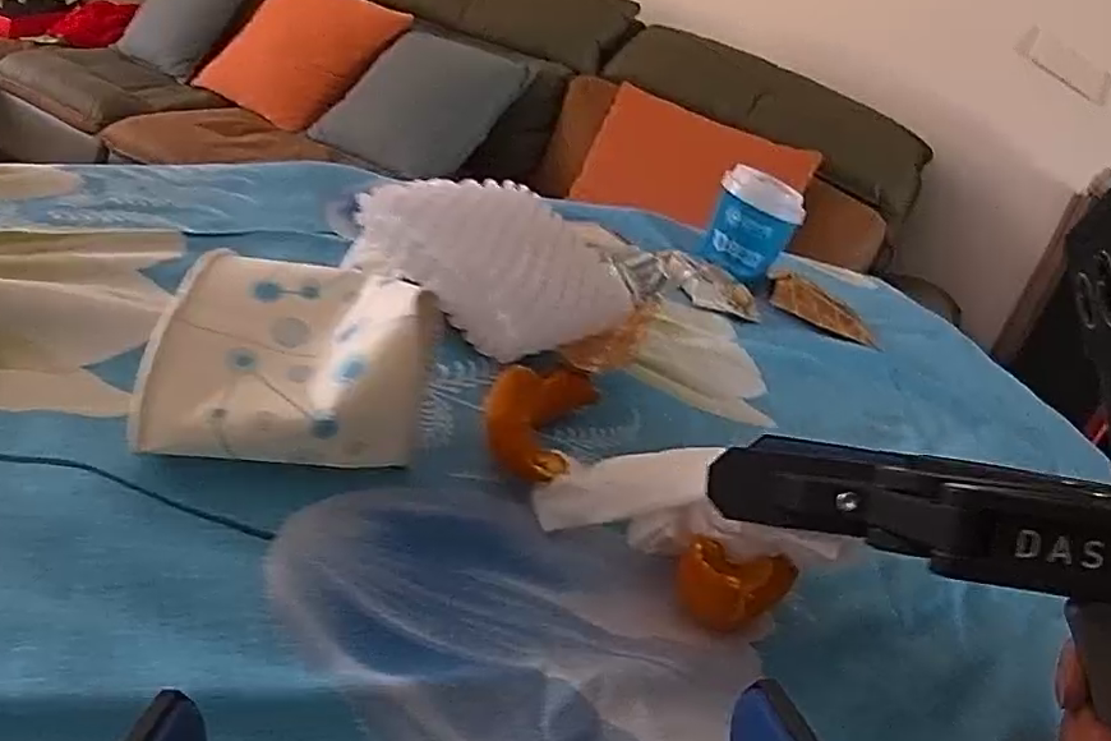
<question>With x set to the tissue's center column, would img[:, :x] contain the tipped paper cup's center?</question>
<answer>yes</answer>
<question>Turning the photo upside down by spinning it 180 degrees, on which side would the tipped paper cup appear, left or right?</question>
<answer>right</answer>
